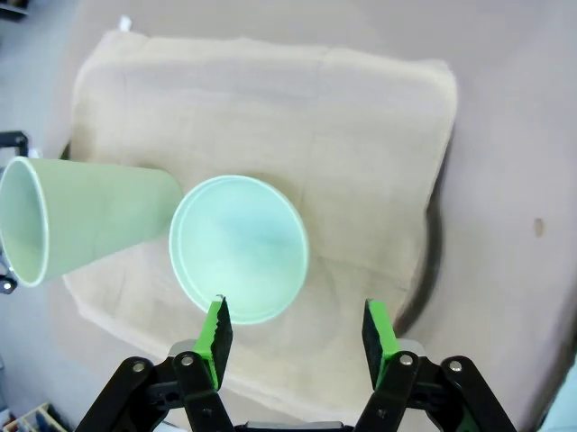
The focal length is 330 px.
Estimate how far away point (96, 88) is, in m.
0.311
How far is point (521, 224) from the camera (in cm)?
22.1
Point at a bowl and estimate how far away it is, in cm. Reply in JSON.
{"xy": [239, 249], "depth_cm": 28.1}
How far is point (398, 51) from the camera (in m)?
0.232
